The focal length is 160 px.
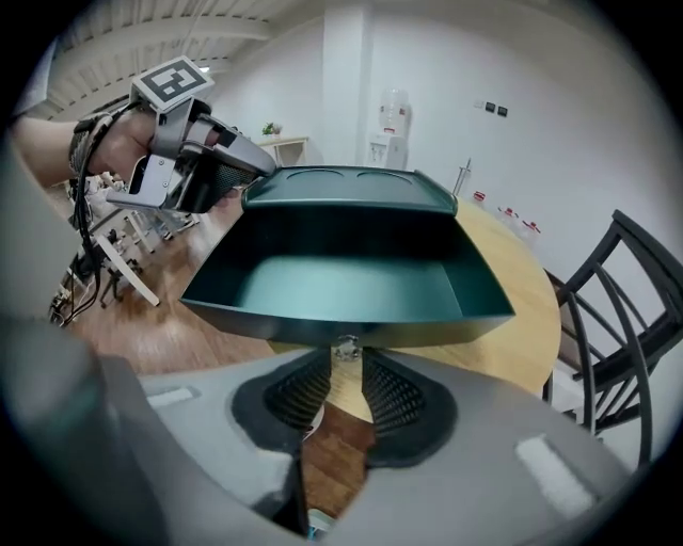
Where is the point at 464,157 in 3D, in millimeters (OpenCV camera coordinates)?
(1172, -1112, 1179)

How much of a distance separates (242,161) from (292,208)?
7.6 cm

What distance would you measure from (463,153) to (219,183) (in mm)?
1954

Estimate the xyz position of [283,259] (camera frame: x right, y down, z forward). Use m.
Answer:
(-0.062, -0.010, 0.156)

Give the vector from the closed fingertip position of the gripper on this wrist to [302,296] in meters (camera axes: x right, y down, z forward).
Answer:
(-0.031, -0.029, 0.033)

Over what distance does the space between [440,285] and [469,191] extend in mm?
1885

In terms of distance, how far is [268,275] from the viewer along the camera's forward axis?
0.15 m

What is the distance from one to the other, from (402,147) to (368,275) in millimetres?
1861

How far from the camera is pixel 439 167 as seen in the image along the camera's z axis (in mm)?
1400

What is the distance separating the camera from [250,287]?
0.461 ft

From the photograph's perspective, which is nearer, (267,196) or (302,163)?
(267,196)

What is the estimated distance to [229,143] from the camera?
11.4 cm

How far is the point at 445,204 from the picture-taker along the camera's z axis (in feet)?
0.54

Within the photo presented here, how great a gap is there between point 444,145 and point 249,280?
198.7 centimetres

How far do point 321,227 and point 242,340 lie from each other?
1225mm

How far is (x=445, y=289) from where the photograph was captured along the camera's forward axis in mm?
142

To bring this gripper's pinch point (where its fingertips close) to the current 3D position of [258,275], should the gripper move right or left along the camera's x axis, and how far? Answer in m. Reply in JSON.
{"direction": "left", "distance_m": 0.078}

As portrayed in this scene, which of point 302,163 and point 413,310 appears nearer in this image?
point 413,310

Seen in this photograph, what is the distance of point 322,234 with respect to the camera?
0.18 metres

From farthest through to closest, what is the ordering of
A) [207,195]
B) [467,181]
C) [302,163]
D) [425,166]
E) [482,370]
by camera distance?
[302,163], [425,166], [467,181], [207,195], [482,370]

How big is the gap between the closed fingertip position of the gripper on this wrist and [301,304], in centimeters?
4.9

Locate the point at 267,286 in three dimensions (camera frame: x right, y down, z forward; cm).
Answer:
(-7.3, 1.5, 14.2)

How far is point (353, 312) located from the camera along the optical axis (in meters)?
0.13

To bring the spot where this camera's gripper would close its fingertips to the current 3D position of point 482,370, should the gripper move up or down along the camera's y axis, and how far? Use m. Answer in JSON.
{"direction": "down", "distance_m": 0.040}

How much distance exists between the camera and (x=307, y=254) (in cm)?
18.6

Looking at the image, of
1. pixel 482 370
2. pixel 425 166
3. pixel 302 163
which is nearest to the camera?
pixel 482 370
